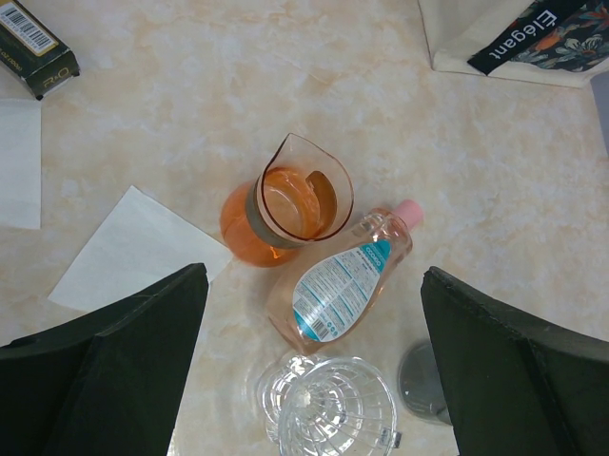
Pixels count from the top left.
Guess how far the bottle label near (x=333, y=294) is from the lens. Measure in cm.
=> The depth is 34.5 centimetres.
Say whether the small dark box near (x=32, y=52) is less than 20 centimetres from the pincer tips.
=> no
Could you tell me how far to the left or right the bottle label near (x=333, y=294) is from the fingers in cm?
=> It comes to 2.0 centimetres right.
